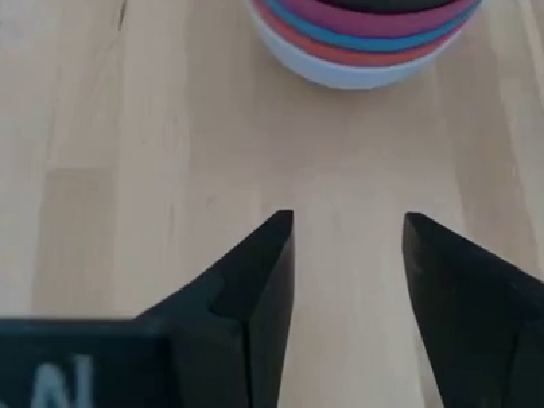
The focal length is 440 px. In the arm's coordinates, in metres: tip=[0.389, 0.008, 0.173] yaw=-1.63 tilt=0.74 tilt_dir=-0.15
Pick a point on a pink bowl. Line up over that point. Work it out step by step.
Pink bowl: at (365, 24)
Going straight down, the gripper lands at: (295, 299)
Error right in the picture: about 0.027 m
Error up in the picture: about 0.124 m
Picture right, in the arm's axes = (cos(yaw), sin(yaw)) = (cos(-1.63), sin(-1.63)) = (-0.059, -0.998)
Picture up, in the arm's axes = (-sin(yaw), cos(yaw)) = (0.998, -0.059)
Move = error right * picture right + error up * picture up = 0.027 * (-0.059, -0.998) + 0.124 * (0.998, -0.059) = (0.122, -0.034) m
Target = tip + move = (0.389, 0.008) + (0.122, -0.034) = (0.511, -0.026) m
Distance to move = sqrt(0.122^2 + (-0.034)^2) = 0.127 m
Lined up already (within 0.02 m)? 0.127 >= 0.02, so no
